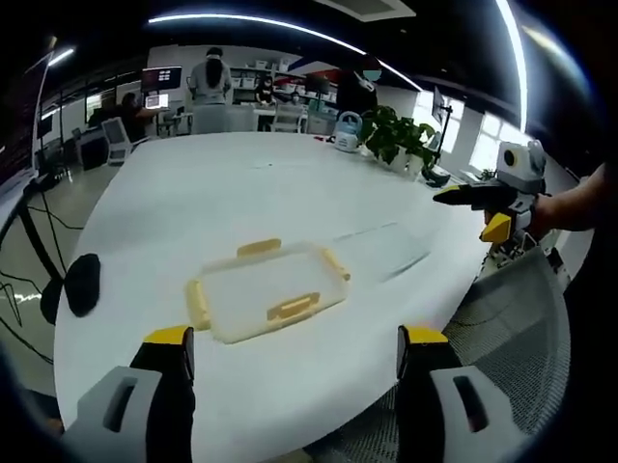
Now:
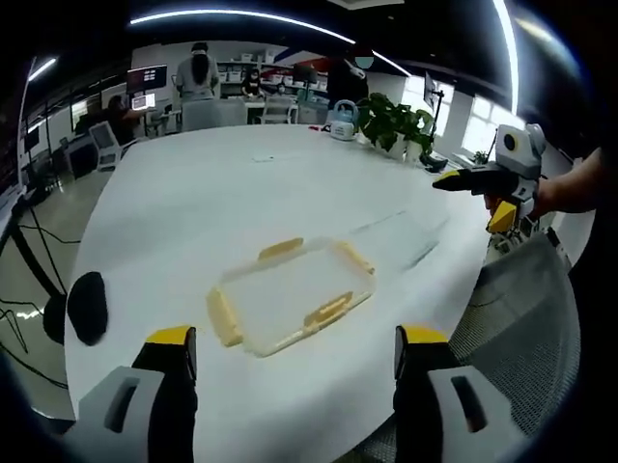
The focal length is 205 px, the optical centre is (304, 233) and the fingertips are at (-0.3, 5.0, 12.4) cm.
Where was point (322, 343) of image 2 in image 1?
[287, 339]
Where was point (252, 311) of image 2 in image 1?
[223, 301]
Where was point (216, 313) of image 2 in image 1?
[191, 299]
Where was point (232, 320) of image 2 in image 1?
[203, 307]
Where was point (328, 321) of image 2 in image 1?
[294, 319]
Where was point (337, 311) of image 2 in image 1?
[302, 309]
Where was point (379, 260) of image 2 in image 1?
[358, 268]
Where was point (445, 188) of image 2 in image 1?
[445, 202]
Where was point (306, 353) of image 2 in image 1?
[271, 346]
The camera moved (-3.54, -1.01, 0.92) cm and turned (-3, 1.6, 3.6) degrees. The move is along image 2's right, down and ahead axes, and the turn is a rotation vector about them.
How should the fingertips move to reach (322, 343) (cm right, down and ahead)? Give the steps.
Match in image 1: (287, 339)
Lens distortion: too large to triangulate
Depth ≈ 18.2 cm
Right of the camera ≈ 1.7 cm
Down from the camera ≈ 11.0 cm
From the fingertips = (right, down, depth) - fingertips = (1.7, 11.0, 18.2) - (-0.3, 5.0, 12.4) = (2.0, 6.0, 5.8) cm
Between the fingers? no
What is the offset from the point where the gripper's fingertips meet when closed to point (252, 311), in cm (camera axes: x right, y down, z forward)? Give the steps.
Match in image 1: (223, 301)
Lens distortion: too large to triangulate
Depth ≈ 20.0 cm
Right of the camera ≈ -5.5 cm
Down from the camera ≈ 8.2 cm
From the fingertips = (right, down, depth) - fingertips = (-5.5, 8.2, 20.0) - (-0.3, 5.0, 12.4) = (-5.2, 3.2, 7.6) cm
Between the fingers? no
